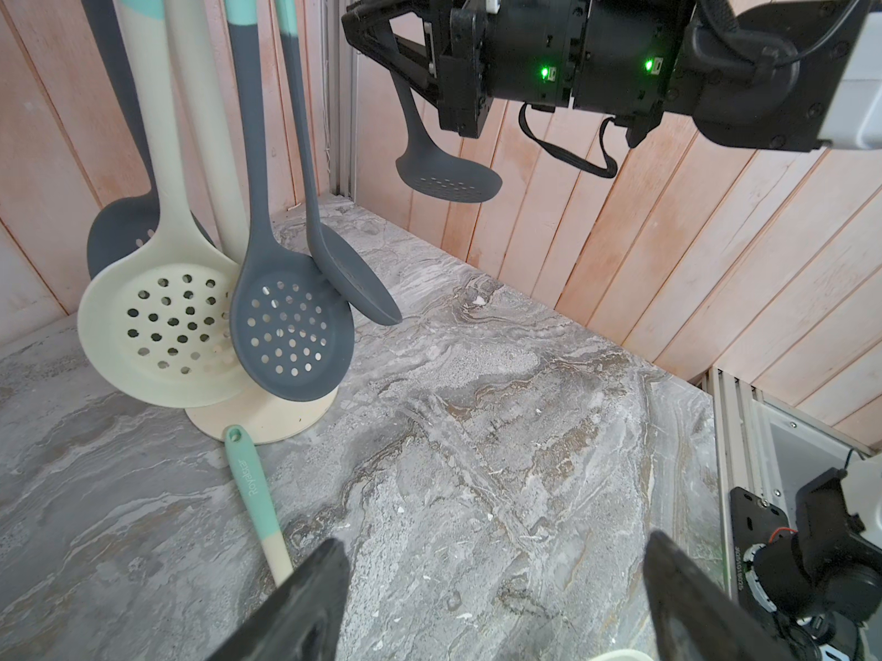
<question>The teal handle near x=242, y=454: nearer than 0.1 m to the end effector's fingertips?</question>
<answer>no</answer>
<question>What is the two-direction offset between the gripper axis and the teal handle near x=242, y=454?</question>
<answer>left: 0.219 m, down: 0.140 m</answer>
